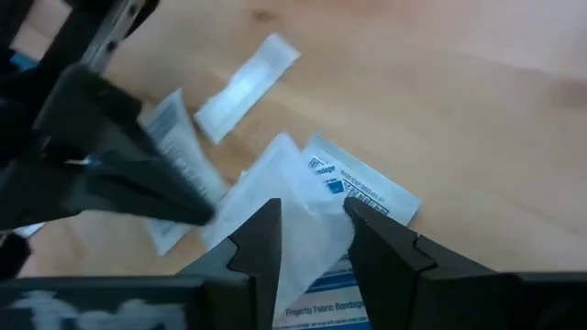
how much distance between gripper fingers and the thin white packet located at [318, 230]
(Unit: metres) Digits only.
0.007
